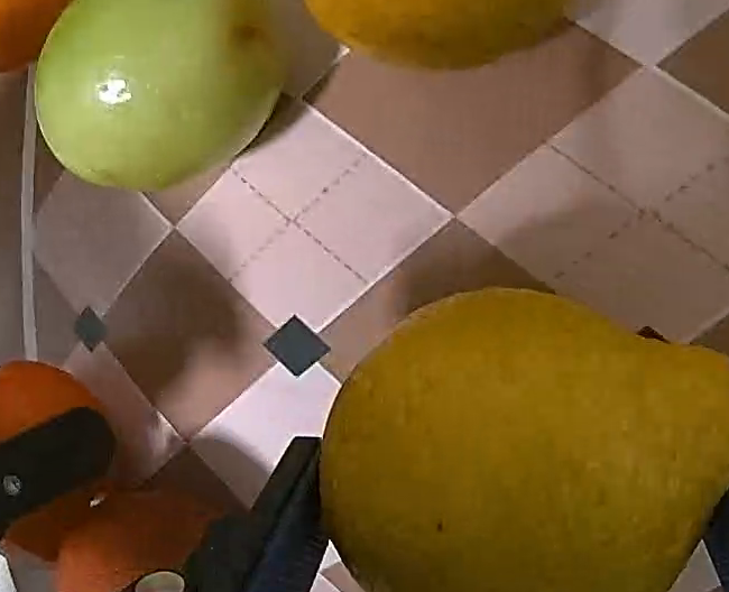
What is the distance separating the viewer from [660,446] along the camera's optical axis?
8.3cm

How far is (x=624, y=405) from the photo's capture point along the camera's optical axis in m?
0.08

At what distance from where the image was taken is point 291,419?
0.570ft

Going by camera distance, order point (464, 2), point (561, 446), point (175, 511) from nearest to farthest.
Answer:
1. point (561, 446)
2. point (464, 2)
3. point (175, 511)

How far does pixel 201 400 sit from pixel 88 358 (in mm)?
53

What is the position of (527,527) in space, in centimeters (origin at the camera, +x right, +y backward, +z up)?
(1.9, -8.1, -2.9)

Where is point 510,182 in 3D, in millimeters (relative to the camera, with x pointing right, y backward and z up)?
(30, -141, 24)

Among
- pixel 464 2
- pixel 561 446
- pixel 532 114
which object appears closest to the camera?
pixel 561 446

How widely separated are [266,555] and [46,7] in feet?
0.59

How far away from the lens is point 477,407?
0.279 ft

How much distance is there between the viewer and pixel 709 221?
0.12 m

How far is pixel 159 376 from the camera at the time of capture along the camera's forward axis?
19.7 cm

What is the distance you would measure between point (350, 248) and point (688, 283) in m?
0.08

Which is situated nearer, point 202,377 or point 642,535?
point 642,535

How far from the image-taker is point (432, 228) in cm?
15.0

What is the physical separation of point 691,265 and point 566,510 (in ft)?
0.22

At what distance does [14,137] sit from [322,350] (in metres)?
0.16

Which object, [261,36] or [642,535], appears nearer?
[642,535]

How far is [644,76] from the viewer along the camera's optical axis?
0.12 metres

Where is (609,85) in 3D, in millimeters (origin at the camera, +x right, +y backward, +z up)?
(48, -128, 43)

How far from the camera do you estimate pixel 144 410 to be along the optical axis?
20.2cm

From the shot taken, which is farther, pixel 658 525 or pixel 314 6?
pixel 314 6

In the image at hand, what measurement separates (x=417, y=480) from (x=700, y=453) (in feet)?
0.13
